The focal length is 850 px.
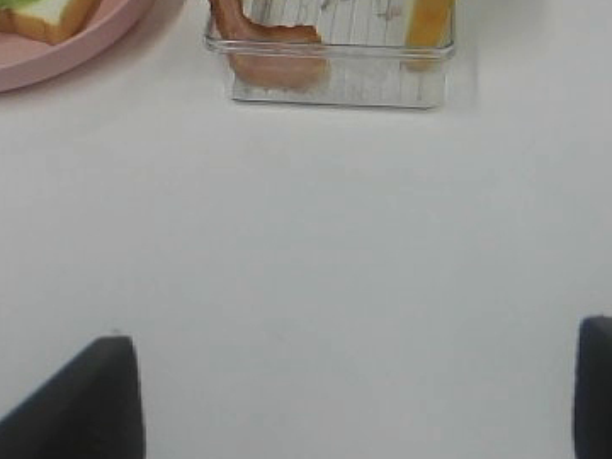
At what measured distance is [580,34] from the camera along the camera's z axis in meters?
0.493

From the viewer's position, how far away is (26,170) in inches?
18.08

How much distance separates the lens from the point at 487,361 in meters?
0.378

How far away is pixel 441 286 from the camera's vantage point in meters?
0.401

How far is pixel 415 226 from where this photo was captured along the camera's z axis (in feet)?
1.384

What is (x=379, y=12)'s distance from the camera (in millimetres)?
516

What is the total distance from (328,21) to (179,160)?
0.441 feet

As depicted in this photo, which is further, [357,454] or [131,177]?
[131,177]

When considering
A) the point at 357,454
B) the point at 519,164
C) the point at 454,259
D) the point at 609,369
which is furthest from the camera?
the point at 519,164

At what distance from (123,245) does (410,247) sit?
0.465ft

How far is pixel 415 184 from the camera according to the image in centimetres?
43.7

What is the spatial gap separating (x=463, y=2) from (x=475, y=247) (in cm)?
18.3

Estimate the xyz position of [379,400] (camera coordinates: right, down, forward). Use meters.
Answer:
(0.032, 0.073, 0.372)

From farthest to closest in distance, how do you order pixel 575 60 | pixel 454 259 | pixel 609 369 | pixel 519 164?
pixel 575 60, pixel 519 164, pixel 454 259, pixel 609 369

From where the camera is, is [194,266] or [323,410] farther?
[194,266]

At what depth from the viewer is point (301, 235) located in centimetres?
42.3

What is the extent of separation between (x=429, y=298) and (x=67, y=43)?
244 millimetres

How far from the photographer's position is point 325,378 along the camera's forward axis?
37.9cm

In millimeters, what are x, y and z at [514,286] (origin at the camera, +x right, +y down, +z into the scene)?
(98, 27, 399)

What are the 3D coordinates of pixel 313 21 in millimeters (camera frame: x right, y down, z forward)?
(5, -128, 514)

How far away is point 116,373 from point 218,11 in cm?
36.7

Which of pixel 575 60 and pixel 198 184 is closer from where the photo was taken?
pixel 198 184

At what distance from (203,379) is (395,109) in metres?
0.183
